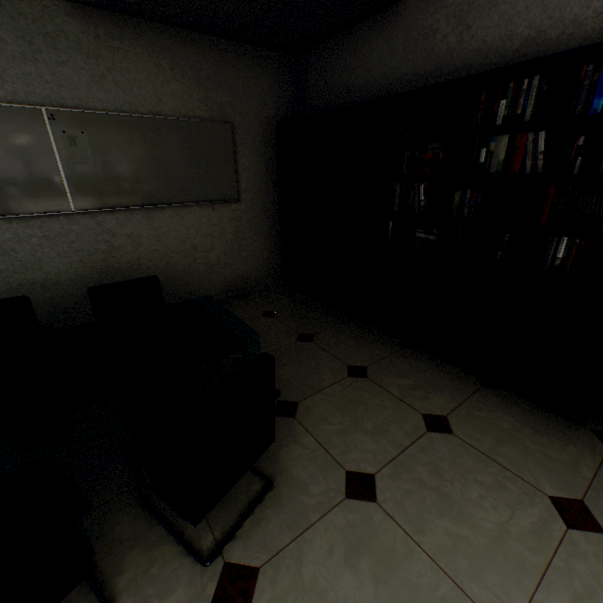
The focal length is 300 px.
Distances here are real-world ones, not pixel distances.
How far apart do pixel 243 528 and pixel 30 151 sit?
3.50m

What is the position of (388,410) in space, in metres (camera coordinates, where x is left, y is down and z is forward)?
(-0.64, 0.79, 2.20)

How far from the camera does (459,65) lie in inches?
96.4

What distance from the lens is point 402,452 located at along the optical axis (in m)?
1.87

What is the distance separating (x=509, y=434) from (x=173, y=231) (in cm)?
377

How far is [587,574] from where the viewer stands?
4.23ft

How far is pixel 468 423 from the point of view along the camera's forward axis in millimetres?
2072

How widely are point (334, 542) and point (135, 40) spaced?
4331 mm

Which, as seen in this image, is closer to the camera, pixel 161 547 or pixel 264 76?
pixel 161 547

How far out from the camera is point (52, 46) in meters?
2.62

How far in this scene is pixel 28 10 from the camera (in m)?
2.48

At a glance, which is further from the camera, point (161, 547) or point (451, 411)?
point (451, 411)

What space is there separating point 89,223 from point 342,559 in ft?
11.7

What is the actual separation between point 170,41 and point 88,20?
0.70 meters

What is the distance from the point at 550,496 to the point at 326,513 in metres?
1.20

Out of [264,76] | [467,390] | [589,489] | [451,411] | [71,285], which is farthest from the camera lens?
[264,76]

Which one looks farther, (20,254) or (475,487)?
(20,254)

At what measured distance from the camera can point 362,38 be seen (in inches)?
121

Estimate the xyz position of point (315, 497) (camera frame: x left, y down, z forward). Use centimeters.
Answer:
(-7, 105, 162)

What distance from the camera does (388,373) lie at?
2.60 metres

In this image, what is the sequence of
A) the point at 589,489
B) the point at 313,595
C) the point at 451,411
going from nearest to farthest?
the point at 313,595 → the point at 589,489 → the point at 451,411

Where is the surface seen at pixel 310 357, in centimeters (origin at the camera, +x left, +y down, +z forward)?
(-8, 53, 285)

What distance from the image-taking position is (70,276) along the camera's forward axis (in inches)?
125
